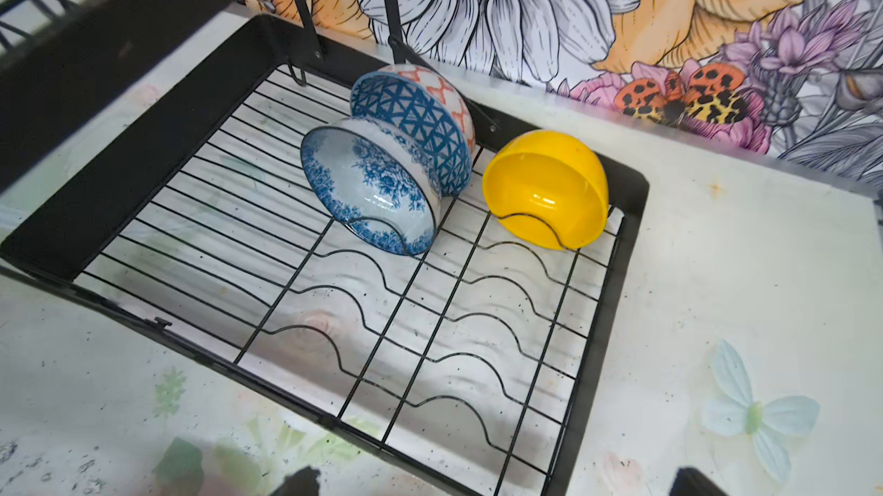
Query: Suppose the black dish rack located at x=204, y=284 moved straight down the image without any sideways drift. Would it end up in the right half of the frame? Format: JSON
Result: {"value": "no"}
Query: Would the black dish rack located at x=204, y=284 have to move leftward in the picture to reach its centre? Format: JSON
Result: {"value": "no"}
